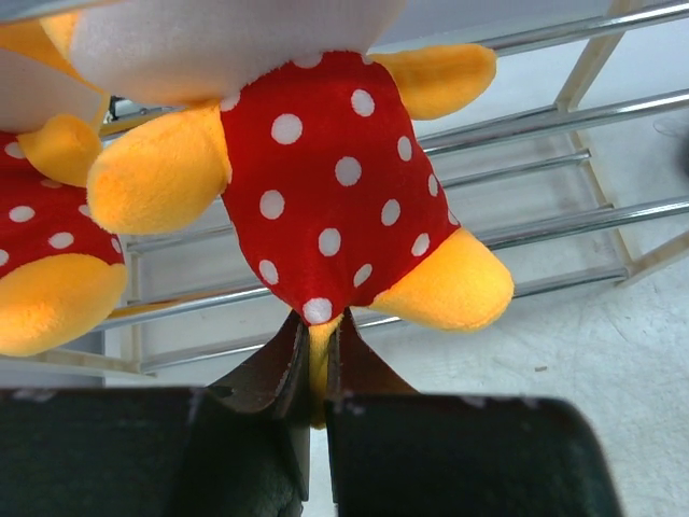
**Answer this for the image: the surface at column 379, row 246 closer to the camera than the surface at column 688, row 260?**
yes

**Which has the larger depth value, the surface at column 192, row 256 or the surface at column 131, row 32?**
My answer is the surface at column 192, row 256.

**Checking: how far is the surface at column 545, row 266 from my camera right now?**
I'd say 39.0 cm.

